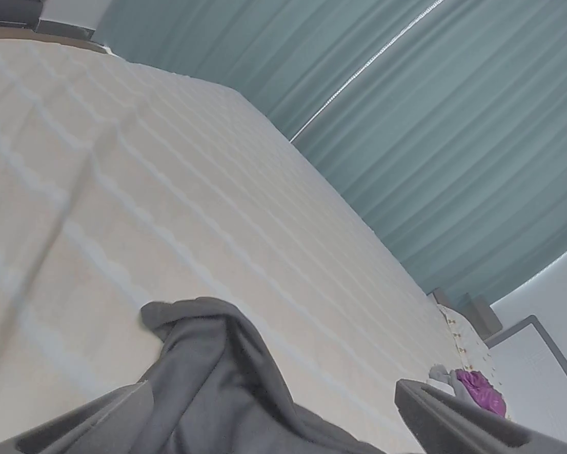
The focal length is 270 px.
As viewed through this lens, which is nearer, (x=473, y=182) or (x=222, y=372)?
(x=222, y=372)

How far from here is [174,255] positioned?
25.9cm

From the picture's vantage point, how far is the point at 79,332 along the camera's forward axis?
0.145 meters

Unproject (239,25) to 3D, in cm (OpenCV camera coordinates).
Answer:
(-24.7, -118.5, 136.1)

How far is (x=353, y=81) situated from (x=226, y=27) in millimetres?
818

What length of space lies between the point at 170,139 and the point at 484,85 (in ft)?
5.111

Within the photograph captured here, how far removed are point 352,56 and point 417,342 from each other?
4.512 feet

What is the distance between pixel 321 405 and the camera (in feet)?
0.843

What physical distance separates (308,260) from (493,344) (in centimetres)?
164.0

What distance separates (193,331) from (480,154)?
1.656 meters

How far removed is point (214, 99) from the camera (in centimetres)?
77.8

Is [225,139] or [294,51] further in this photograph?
[294,51]

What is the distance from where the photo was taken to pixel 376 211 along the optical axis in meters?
1.531

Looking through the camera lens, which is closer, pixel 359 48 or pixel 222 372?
pixel 222 372

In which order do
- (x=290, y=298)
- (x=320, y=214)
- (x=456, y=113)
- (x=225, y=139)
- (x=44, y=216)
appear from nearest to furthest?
1. (x=44, y=216)
2. (x=290, y=298)
3. (x=225, y=139)
4. (x=320, y=214)
5. (x=456, y=113)

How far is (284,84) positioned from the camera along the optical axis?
142.6 centimetres

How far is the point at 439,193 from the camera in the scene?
1.402 metres

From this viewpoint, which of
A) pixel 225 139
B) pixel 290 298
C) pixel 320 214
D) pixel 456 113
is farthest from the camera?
pixel 456 113

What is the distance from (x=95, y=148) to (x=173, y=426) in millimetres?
301

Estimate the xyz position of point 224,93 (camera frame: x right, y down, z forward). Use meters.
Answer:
(-0.217, -0.506, 0.941)

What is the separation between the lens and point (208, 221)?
0.341 metres

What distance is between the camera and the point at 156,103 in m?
0.472

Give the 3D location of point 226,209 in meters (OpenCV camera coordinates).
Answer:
(-0.085, -0.027, 0.391)
